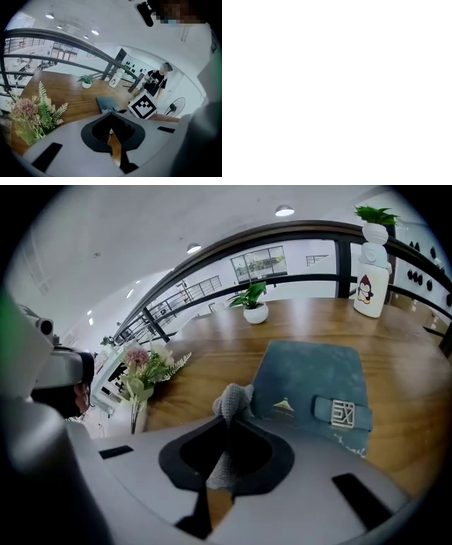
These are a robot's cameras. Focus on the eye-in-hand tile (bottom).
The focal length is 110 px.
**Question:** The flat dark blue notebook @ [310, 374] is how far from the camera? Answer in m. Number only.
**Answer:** 0.110

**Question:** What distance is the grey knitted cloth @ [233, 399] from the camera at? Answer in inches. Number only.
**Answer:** 4.1

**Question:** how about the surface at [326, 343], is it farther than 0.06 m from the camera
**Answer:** yes

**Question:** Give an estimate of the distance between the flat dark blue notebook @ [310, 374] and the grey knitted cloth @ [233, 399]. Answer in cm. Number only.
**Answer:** 9.6

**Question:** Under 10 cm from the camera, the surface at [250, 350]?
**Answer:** no

